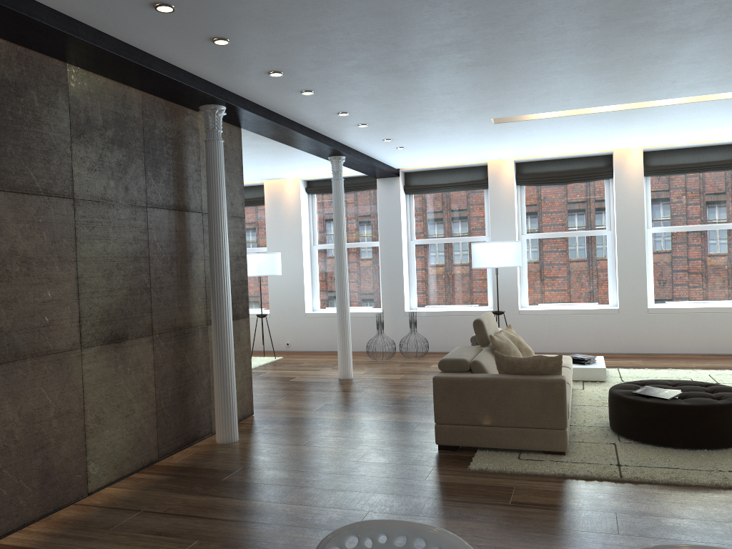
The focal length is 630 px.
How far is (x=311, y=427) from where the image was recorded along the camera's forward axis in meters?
5.87

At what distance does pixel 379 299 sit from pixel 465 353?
559 cm

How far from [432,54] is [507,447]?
297cm

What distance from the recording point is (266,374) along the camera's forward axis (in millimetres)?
8877

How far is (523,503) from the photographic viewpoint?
385 cm

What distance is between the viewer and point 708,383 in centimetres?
540

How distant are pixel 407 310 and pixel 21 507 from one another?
7409 millimetres

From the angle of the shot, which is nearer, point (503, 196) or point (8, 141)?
point (8, 141)

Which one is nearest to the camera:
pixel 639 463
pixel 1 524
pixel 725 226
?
pixel 1 524

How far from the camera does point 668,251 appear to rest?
9.46 meters

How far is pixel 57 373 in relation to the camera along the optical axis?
13.3 feet

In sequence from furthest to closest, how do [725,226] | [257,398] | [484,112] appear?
[725,226] → [257,398] → [484,112]

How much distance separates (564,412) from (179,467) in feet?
9.60

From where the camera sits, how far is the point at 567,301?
391 inches

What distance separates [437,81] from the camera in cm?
533

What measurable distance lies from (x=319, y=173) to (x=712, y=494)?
7.70 meters

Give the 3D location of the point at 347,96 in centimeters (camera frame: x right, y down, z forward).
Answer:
(-17, -160, 569)

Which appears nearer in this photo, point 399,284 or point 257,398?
point 257,398

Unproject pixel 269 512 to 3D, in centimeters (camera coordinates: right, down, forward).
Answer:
(-59, 145, 387)

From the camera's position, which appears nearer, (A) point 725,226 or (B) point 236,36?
(B) point 236,36

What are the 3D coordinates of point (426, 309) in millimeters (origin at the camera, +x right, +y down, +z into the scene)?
(1016, 583, 10663)

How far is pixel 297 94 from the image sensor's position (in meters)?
5.53

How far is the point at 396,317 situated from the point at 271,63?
20.9 ft
